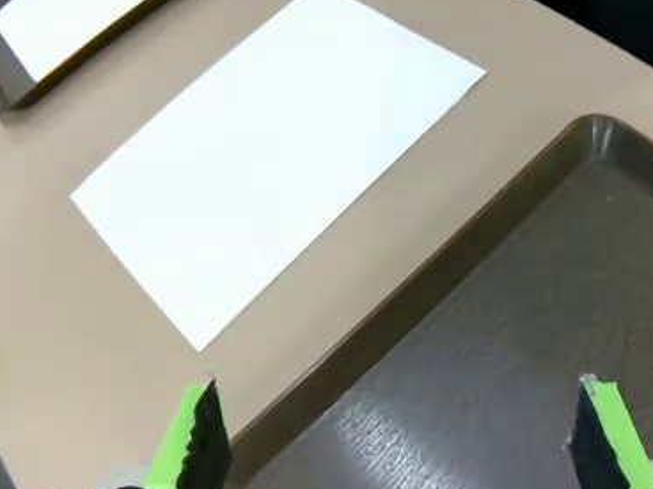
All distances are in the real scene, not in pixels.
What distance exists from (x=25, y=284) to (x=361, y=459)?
0.328m

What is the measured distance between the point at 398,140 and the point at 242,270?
0.509ft

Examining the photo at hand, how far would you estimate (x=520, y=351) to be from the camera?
0.389 metres

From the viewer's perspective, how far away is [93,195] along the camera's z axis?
1.782ft

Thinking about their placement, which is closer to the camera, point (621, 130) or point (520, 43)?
point (621, 130)

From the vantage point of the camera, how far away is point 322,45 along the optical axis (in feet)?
1.830

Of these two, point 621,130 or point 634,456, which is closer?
point 634,456

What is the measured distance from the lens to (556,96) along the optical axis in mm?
475

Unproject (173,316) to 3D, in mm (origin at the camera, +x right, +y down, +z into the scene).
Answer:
(-115, 54, 469)

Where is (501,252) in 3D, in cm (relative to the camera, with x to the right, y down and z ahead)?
(11.8, 0.6, 42.3)

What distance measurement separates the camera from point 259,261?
0.473 m

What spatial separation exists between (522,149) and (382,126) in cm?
11.2

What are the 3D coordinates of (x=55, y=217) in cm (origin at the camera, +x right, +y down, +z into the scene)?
(-24.4, -2.2, 54.5)

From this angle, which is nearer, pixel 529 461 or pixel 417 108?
pixel 529 461

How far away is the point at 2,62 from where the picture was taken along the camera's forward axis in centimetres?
67.5

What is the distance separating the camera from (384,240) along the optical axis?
45.6 cm

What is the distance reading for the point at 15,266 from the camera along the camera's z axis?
53.2cm

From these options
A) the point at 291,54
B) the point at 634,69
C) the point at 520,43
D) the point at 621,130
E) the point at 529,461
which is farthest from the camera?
the point at 291,54

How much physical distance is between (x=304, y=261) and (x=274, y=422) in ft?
0.407

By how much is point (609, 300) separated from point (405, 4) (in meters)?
0.330

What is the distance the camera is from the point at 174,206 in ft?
1.688

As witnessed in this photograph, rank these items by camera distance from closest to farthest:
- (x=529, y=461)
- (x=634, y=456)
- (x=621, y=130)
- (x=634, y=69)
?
(x=634, y=456)
(x=529, y=461)
(x=621, y=130)
(x=634, y=69)

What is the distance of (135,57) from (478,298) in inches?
16.65
